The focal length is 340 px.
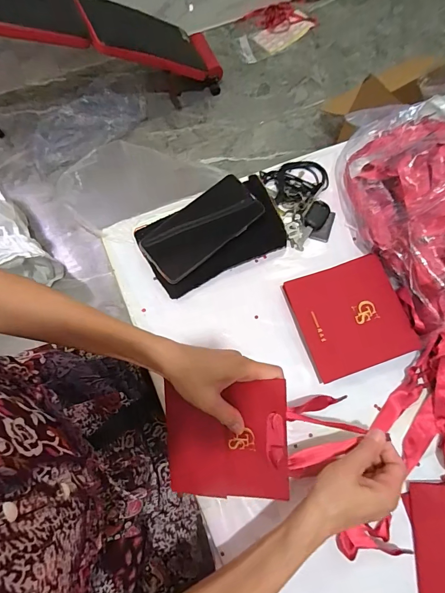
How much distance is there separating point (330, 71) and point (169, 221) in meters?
1.500

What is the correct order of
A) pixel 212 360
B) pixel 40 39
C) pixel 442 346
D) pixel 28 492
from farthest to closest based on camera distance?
pixel 40 39 > pixel 442 346 > pixel 212 360 > pixel 28 492

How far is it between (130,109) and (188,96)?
0.859 ft

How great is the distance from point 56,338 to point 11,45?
164.0cm

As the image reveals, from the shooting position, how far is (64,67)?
1576 mm

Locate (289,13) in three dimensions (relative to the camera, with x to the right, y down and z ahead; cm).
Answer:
(30.2, -125.5, 163.6)

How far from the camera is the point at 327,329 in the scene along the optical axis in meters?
0.439

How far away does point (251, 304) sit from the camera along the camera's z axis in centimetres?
46.7

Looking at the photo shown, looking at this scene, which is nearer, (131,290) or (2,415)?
(2,415)

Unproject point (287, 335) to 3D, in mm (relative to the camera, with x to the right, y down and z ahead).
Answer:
(87, 53, 449)

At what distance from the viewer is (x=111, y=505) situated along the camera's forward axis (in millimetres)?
371

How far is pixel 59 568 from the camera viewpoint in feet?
0.756

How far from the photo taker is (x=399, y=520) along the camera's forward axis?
1.244 feet

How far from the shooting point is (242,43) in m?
1.645

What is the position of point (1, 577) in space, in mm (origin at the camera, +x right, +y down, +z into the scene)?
(-124, 158, 185)

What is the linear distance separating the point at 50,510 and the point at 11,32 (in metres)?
1.445

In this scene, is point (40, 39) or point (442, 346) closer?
point (442, 346)

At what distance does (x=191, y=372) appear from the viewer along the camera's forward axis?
34.5cm

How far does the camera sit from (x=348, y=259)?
0.483 m

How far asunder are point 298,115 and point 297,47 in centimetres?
34.4

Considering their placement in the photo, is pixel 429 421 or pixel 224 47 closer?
pixel 429 421

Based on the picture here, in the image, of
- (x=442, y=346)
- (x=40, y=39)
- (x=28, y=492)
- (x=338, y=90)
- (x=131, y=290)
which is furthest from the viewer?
(x=338, y=90)

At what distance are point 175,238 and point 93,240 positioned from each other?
106.6 cm
